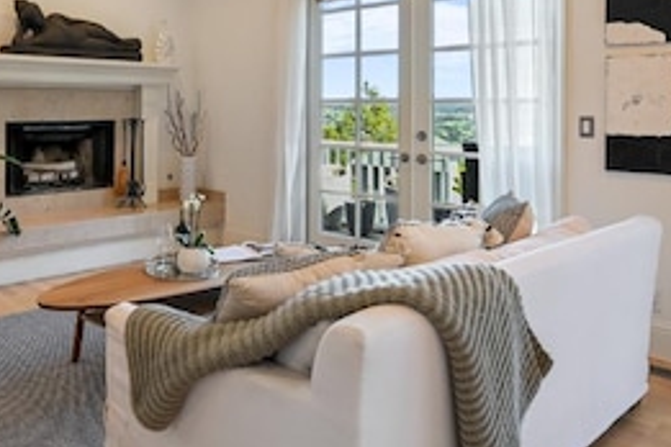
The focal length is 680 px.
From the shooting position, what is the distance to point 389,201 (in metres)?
4.54

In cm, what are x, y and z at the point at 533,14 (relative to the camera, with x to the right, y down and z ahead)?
(97, -109, 362)

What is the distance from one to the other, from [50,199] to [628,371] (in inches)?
140

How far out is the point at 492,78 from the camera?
3753mm

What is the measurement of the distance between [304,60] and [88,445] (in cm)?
304

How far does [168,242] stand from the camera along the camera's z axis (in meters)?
3.23

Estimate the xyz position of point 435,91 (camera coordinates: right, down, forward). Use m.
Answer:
(0.56, -0.82, 4.20)

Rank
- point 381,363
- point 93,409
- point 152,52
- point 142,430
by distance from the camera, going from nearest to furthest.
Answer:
1. point 381,363
2. point 142,430
3. point 93,409
4. point 152,52

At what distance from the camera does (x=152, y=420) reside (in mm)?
1755

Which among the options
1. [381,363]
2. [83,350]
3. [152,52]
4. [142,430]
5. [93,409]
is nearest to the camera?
[381,363]

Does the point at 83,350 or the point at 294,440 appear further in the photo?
the point at 83,350

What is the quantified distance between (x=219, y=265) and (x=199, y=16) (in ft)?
9.35

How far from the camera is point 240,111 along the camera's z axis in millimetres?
5090

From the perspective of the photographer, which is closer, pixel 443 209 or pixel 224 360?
pixel 224 360

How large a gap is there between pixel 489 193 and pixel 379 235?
3.38 feet

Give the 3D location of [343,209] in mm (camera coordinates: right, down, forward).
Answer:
(9, -123, 4808)

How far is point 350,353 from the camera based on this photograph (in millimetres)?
1431

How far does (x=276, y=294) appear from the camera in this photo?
169 centimetres

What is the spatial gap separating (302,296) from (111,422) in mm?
782

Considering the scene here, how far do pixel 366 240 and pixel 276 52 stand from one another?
1.43 metres

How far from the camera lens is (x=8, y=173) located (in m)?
4.35

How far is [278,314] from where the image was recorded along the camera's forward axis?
158 cm

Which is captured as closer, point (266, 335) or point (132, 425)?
point (266, 335)
